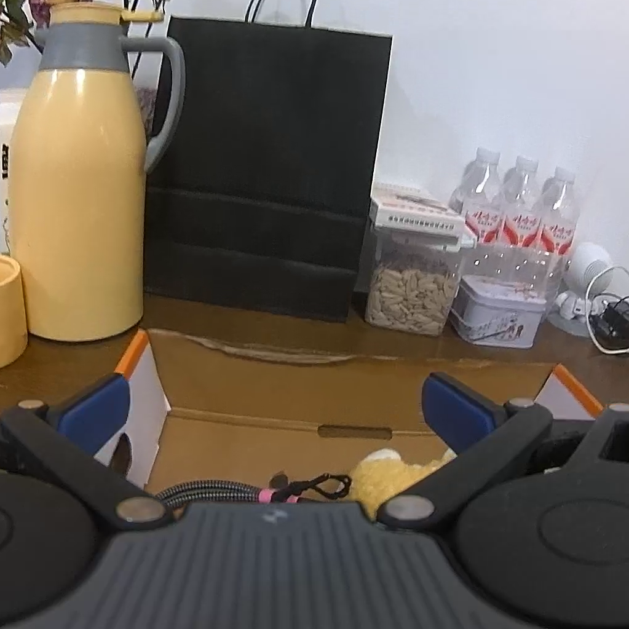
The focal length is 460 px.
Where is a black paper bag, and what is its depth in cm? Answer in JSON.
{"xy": [269, 173], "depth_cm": 49.4}
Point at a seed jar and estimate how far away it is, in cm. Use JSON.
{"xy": [411, 284], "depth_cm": 50.0}
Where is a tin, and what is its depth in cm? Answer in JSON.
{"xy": [500, 312], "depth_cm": 49.5}
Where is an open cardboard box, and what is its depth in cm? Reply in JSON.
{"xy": [343, 376], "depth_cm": 31.8}
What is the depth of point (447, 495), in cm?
6.3
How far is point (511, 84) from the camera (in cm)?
53.7
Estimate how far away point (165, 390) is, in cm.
32.1
